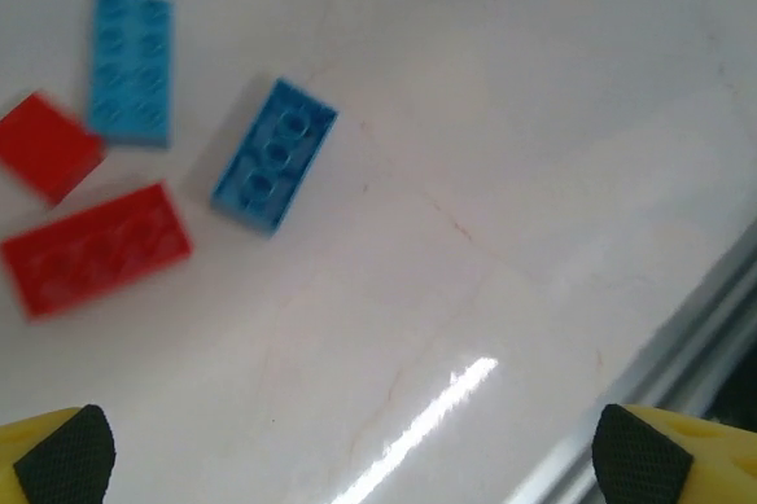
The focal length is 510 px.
Input: A box must be placed so both the blue brick at 274,153 and the red brick at 93,248 are to its right in the image. Which one should it sit just beside, the blue brick at 274,153 or the red brick at 93,248?
Output: the red brick
Input: Does nudging the red brick at 93,248 toward the right edge of the picture mean closing in on the blue brick at 274,153 sideways?
Output: yes
